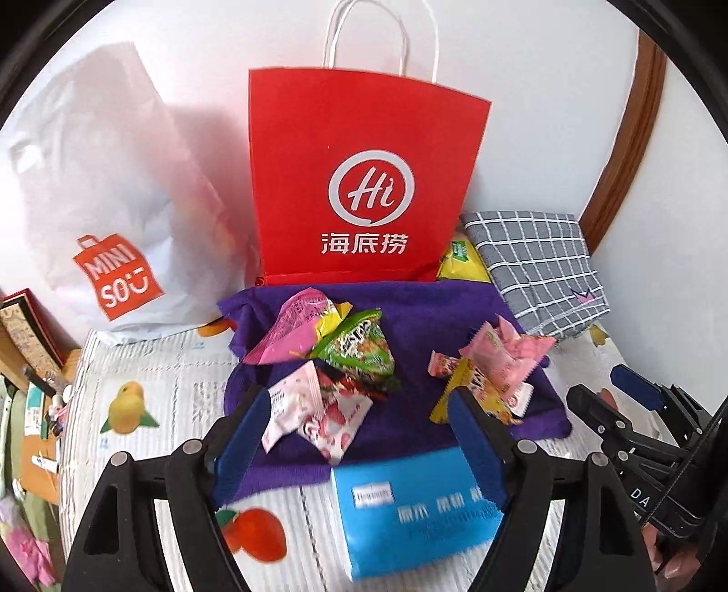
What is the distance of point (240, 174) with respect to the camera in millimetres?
297

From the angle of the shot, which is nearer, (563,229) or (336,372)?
(336,372)

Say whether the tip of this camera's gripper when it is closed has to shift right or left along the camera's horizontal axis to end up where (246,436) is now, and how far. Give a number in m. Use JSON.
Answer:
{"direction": "left", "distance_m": 0.038}

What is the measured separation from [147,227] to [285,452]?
22.6 centimetres

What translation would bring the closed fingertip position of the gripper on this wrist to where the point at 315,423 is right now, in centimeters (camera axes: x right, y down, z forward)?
(-3.5, 5.4, 8.8)

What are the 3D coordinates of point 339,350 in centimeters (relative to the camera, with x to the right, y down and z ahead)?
(-1.7, 3.0, 24.9)

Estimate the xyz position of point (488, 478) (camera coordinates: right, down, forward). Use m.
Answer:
(0.041, 0.051, 0.071)

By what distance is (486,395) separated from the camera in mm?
234

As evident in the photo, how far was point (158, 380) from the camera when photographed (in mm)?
247

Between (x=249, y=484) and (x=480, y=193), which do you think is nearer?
(x=249, y=484)

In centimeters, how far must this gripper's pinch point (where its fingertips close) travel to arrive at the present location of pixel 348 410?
9.6

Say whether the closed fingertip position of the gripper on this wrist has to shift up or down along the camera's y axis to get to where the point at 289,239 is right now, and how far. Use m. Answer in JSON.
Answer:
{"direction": "up", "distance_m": 0.114}

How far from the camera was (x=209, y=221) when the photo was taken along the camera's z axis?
0.241 metres

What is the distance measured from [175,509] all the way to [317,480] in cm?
17.4

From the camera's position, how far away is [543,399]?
257mm

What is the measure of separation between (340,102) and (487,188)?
1.038 ft

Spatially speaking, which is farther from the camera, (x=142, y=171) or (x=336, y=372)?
(x=336, y=372)

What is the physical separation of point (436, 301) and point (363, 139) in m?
0.222

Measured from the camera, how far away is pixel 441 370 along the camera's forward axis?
285 mm

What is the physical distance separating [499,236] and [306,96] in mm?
350

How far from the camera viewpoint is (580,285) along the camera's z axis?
0.421 meters

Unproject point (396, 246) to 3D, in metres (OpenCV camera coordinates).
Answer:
(0.042, -0.079, 0.308)

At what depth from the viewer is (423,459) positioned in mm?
183

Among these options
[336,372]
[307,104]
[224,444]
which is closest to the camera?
[224,444]

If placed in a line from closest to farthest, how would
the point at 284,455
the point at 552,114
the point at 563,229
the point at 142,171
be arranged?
the point at 142,171 < the point at 284,455 < the point at 552,114 < the point at 563,229

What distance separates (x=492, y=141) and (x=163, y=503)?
1.976 feet

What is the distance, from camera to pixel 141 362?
25.5 cm
